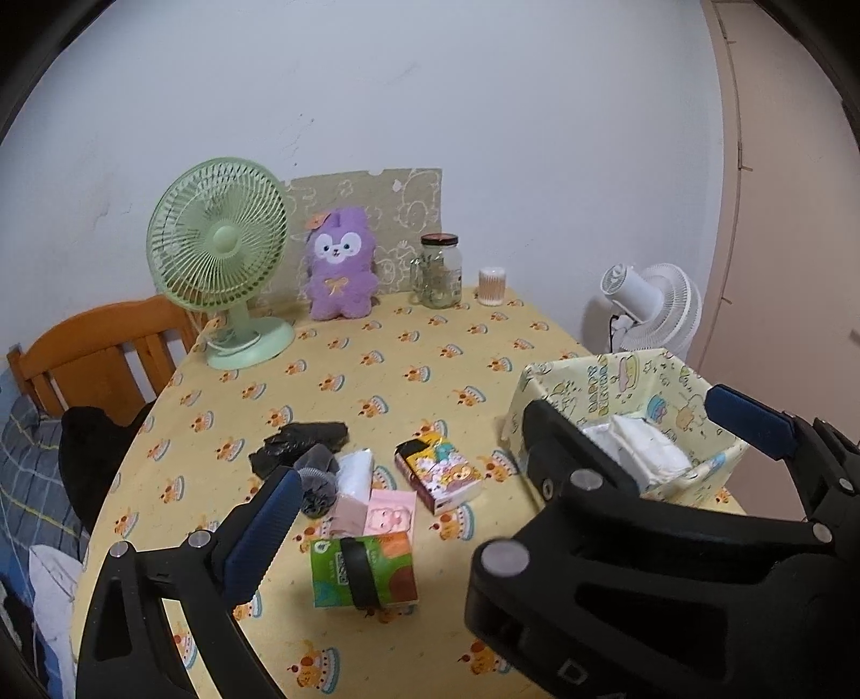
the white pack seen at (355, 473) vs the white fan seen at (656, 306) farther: white fan
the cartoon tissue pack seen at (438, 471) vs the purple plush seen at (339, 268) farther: purple plush
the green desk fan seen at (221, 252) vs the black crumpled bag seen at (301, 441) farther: green desk fan
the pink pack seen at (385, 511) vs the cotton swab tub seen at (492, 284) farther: cotton swab tub
